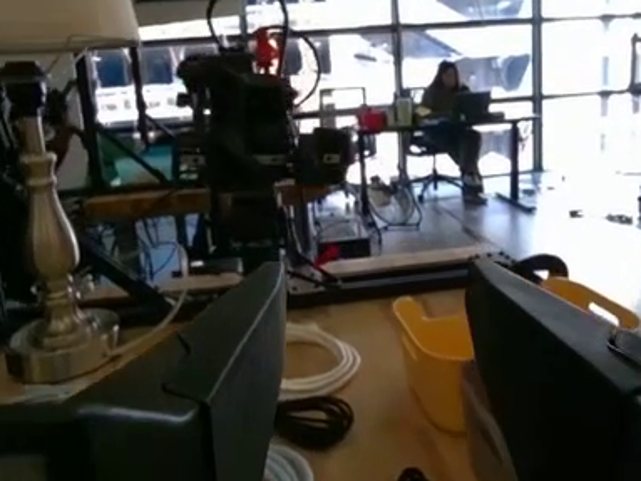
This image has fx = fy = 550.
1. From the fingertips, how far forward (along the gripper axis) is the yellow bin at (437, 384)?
approx. 27.1 centimeters
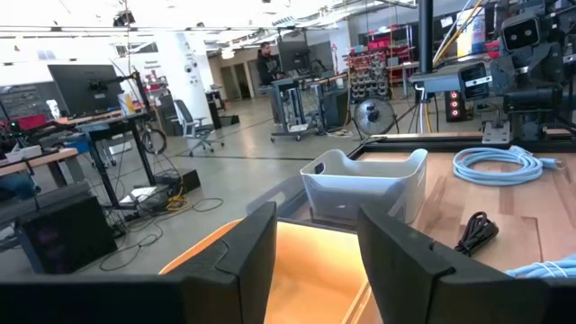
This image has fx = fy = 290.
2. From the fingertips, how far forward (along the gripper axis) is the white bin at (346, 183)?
approx. 34.1 centimeters
